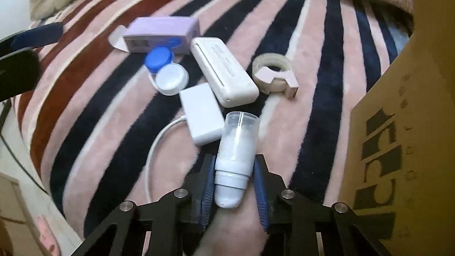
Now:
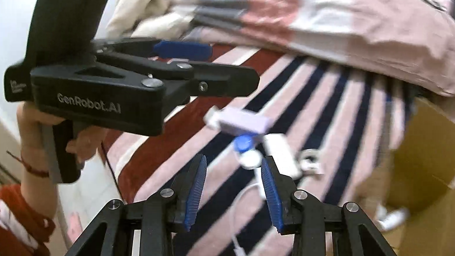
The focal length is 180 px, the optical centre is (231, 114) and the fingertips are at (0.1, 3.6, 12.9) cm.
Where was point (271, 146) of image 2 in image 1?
[204, 53]
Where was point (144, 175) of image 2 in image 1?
[44, 140]
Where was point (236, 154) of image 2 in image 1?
[151, 77]
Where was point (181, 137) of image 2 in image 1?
[84, 74]
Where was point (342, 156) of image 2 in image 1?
[321, 66]
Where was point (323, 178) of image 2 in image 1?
[299, 98]
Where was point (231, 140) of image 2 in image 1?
[143, 60]
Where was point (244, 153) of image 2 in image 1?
[160, 69]
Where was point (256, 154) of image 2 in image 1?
[177, 68]
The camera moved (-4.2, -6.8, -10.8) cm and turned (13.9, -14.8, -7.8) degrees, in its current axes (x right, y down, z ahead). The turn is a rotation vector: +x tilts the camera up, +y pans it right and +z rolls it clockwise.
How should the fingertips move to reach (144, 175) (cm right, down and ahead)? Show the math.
In image 1: (44, 140)
Lens distortion: too large to triangulate
Estimated depth ≈ 28.3 cm
Right of the camera ≈ -15.7 cm
Down from the camera ≈ 10.9 cm
Offset = (right, down, depth) − fingertips = (-15.7, 10.9, 28.3) − (0.1, 3.6, 12.9) = (-15.8, 7.3, 15.4) cm
If I closed now, would that point be between the fingertips? no
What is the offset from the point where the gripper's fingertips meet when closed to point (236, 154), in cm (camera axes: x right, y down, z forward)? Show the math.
In image 1: (151, 77)
Lens distortion: too large to triangulate
Estimated depth ≈ 29.7 cm
Right of the camera = (x − centre x) × depth / focal length = (236 − 231) × 29.7 / 180 = 0.8 cm
Down from the camera = (y − centre y) × depth / focal length = (154 − 114) × 29.7 / 180 = 6.6 cm
Offset = (right, down, depth) − fingertips = (0.8, 6.6, 29.7) − (0.1, 3.6, 12.9) = (0.7, 3.0, 16.8) cm
If I closed now, would that point be between the fingertips? no
